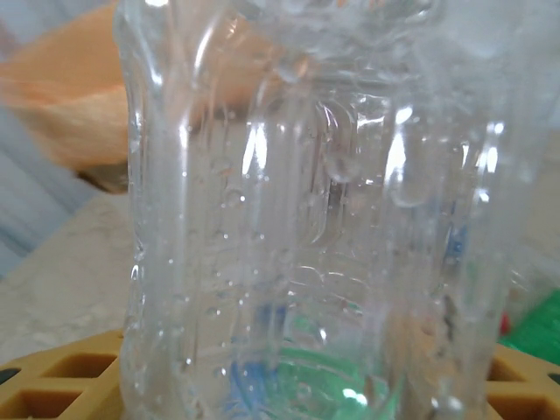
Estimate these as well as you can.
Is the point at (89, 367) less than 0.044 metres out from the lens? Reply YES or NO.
NO
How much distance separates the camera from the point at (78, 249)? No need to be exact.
~0.58 metres
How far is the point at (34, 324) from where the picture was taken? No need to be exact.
~0.50 metres
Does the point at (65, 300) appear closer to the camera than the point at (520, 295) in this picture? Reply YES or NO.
NO
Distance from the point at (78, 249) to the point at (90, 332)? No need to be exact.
~0.18 metres
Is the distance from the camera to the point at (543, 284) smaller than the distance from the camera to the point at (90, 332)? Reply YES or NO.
YES
